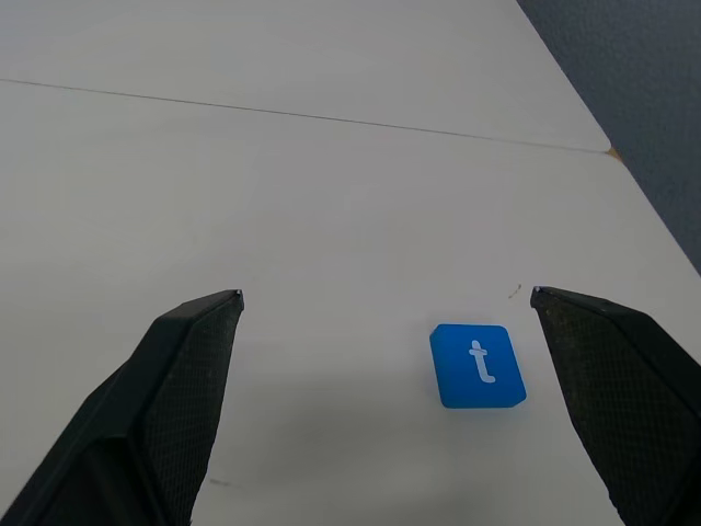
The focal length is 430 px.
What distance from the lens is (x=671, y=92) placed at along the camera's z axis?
1.445 ft

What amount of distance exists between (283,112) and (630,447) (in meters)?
0.24

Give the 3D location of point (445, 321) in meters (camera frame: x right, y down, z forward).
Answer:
(0.044, 0.026, 0.188)

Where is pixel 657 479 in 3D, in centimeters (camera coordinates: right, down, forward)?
(4.7, 3.2, 6.4)

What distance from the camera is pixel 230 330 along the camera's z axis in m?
0.10

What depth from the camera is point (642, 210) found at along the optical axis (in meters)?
0.28

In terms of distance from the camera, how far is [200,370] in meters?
0.08

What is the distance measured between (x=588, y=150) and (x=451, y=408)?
0.25 meters

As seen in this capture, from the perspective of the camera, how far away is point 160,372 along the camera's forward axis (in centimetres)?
6.4

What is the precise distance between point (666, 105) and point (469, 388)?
461 millimetres

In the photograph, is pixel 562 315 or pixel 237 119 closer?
pixel 562 315

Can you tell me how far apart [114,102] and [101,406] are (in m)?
0.22

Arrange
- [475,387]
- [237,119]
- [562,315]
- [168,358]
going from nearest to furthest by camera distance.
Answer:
1. [168,358]
2. [562,315]
3. [475,387]
4. [237,119]

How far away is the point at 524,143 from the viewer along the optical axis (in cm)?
29.8

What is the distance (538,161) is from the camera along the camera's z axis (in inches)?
11.34

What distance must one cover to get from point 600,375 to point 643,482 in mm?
18

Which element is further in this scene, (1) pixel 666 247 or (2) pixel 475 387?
(1) pixel 666 247

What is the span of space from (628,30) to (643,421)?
0.57 metres

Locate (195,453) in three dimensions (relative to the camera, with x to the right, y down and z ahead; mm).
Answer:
(-26, 32, 73)

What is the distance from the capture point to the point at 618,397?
2.85 inches

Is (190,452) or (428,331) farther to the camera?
(428,331)

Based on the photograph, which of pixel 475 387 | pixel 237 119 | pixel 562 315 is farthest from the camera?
pixel 237 119

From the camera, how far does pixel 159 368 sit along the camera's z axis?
0.06m
